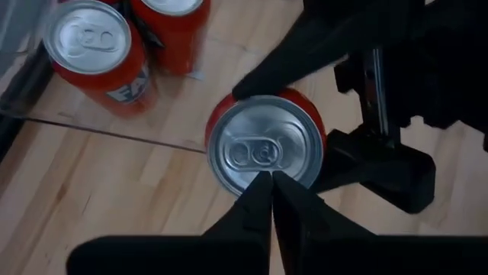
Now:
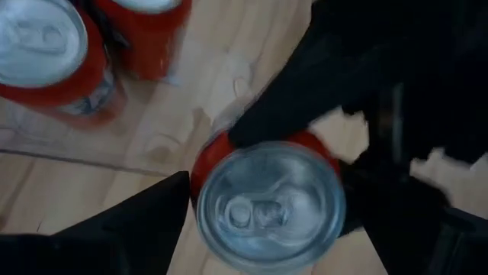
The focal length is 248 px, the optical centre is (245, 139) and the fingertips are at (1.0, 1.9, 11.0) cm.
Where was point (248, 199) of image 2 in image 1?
[247, 140]
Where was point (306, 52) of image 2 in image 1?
[298, 29]
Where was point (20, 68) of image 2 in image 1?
[85, 61]
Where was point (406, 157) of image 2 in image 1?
[392, 129]
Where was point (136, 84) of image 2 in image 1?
[167, 81]
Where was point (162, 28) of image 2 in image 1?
[187, 29]
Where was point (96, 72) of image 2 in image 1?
[136, 64]
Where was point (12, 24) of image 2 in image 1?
[81, 31]
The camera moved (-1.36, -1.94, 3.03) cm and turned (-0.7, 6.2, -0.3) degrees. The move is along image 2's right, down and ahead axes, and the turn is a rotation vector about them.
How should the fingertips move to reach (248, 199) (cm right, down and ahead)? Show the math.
In image 1: (247, 140)
Lens distortion: small
Without the rotation = (247, 140) rotated by (0.7, -6.2, 0.3) degrees = (220, 137)
Shift in y = 137 - 199 = -62 px
Pixels from centre = 137 - 139 = -2 px
Depth = (focal length * move down - pixels from centre * move ahead) / shift = (248 * (-1.94) - (-2) * 3.03) / (-62) = (-481.12 - (-6.06)) / (-62) = -475.06 / (-62) = 7.7 cm
Right of the camera = (x - centre x) * depth / focal length = (248 - 245) * 7.7 / 248 = 0.1 cm
Down from the camera = (y - centre y) * depth / focal length = (199 - 139) * 7.7 / 248 = 1.9 cm
From the fingertips = (right, down, depth) - fingertips = (0.1, 1.9, 7.7) - (1.0, 1.9, 11.0) = (-0.9, 0.0, -3.3) cm
Between the fingers? maybe
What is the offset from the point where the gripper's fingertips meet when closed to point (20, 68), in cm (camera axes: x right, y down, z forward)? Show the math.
In image 1: (85, 61)
Lens distortion: small
Without the rotation = (85, 61) rotated by (0.7, -6.2, 0.3) degrees = (44, 50)
Shift in x = 44 - 20 = 24 px
Pixels from centre = 44 - 245 = -201 px
Depth = (focal length * move right - pixels from centre * move ahead) / shift = (248 * (-1.36) - (-201) * 3.03) / 24 = (-337.28 - (-609.03)) / 24 = 271.75 / 24 = 11.3 cm
Right of the camera: about -10.4 cm
Down from the camera: about -3.3 cm
From the fingertips = (right, down, depth) - fingertips = (-10.4, -3.3, 11.3) - (1.0, 1.9, 11.0) = (-11.4, -5.2, 0.3) cm
Between the fingers? no
